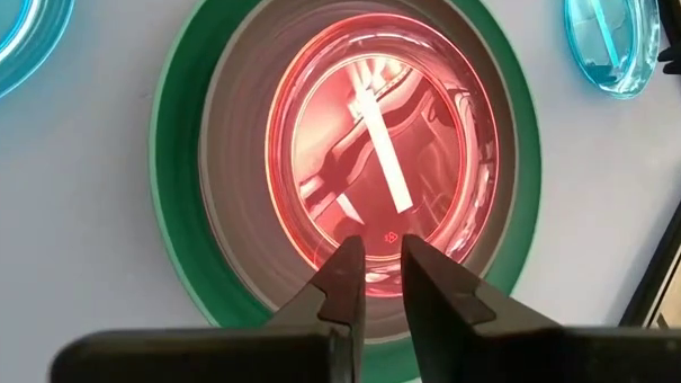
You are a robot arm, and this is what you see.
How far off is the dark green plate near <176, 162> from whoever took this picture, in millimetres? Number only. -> 163
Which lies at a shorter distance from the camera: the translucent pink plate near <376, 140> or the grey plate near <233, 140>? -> grey plate
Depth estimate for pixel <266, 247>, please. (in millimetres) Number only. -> 176
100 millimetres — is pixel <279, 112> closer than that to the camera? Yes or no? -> no
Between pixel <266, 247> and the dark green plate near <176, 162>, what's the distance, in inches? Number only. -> 2.2
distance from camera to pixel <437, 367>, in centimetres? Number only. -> 7.5
